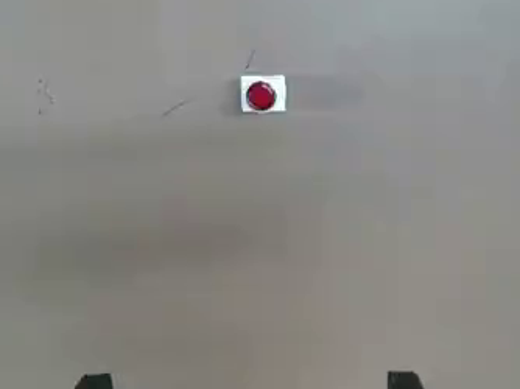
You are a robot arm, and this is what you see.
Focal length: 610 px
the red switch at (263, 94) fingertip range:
0.340 metres
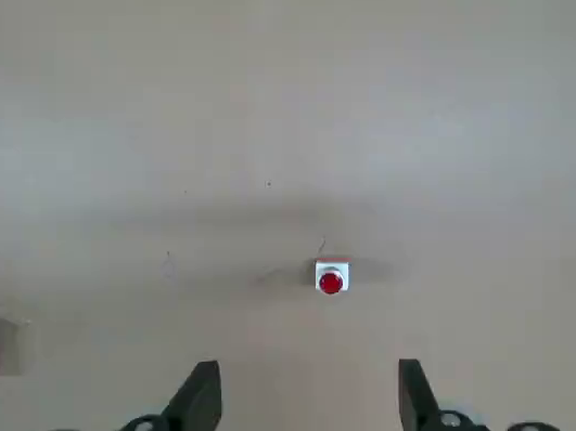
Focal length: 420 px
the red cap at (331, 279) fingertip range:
0.292 metres
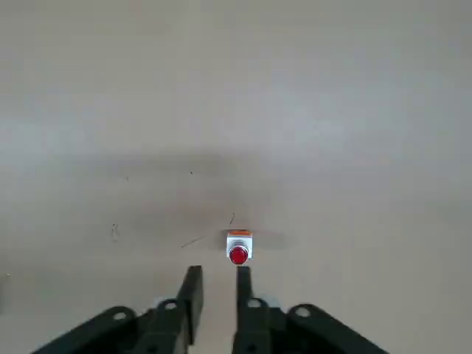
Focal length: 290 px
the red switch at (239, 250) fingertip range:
0.232 metres
